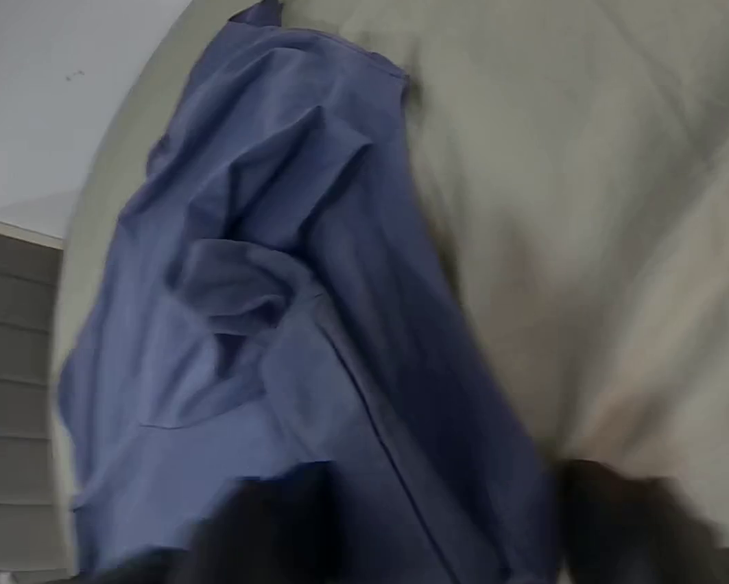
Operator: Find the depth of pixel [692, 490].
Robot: 6.1 cm
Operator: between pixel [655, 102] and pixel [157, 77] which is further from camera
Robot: pixel [157, 77]
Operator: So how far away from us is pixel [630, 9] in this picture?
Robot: 8.9 cm
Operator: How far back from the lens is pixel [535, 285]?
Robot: 9.8 cm
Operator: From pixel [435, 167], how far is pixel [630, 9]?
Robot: 9.3 cm
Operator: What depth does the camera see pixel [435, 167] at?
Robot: 12.8 cm
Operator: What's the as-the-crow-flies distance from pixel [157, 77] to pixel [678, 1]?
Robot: 70.8 cm
